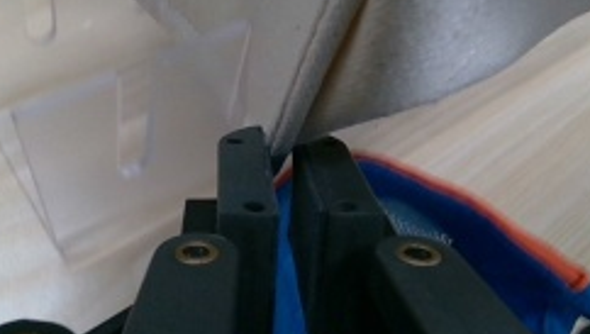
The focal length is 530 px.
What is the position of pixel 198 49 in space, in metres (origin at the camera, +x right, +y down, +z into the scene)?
(-0.024, -0.028, 0.127)

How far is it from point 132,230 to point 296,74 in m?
0.096

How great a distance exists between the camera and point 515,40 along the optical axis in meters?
0.103

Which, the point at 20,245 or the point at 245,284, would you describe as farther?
the point at 20,245

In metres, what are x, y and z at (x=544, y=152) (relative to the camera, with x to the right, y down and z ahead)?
(0.106, -0.006, 0.236)

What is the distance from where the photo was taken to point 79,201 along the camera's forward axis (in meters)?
0.146

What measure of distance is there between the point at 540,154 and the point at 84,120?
0.622ft

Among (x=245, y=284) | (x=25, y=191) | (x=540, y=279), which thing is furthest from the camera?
(x=25, y=191)

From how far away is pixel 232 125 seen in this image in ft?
0.549

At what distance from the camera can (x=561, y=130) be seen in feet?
0.810

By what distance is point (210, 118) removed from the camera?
6.30 inches

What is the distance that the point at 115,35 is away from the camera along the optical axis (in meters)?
0.199

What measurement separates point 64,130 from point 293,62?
0.059m

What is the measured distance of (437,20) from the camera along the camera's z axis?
9.3 centimetres

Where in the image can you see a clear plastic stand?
[93, 113]

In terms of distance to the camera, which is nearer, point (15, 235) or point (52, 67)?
point (15, 235)

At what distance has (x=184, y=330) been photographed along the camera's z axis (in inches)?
2.35
